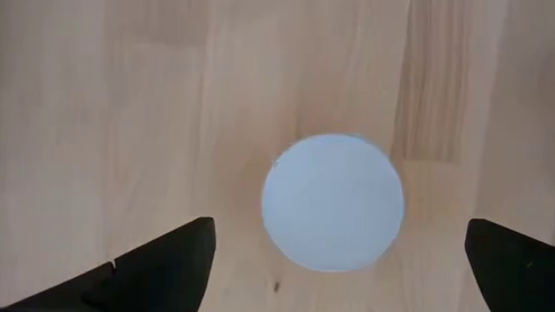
Could you estimate how far the point at (221, 249) is from the camera? Tell me briefly.
That's 7.2 inches.
How far away does the point at (303, 190) sit from the point where this was shot? Tell me briefly.
The point at (303, 190) sits about 4.6 inches away.
From the camera, how far is the point at (105, 79)? Tell me briefly.
Around 7.0 inches.
Calculate the distance from the point at (396, 99) to the point at (69, 137). Tell me briefly.
The distance is about 6.3 inches.
So how far is the point at (303, 190) from the point at (511, 202)? Tell me briefly.
That's roughly 5.3 inches.
Checking: how far is the point at (69, 137) from my camera right now? Tell me briefly.
Close to 7.1 inches.
